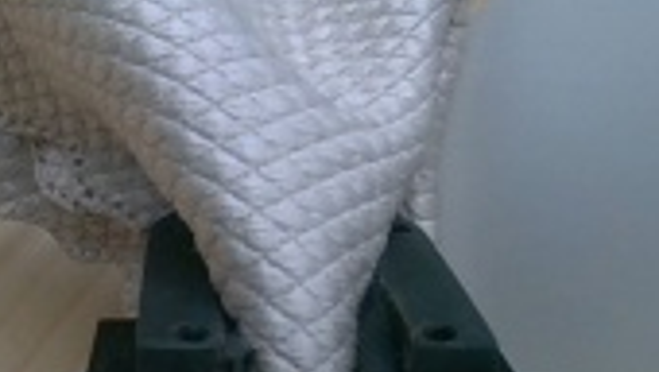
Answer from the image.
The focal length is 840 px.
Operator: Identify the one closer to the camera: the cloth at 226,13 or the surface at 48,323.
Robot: I'd say the cloth at 226,13.
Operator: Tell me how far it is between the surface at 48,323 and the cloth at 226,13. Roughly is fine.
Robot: Looks like 93 millimetres.
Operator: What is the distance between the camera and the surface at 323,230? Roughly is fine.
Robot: Roughly 85 millimetres.
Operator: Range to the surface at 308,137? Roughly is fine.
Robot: About 86 millimetres from the camera.
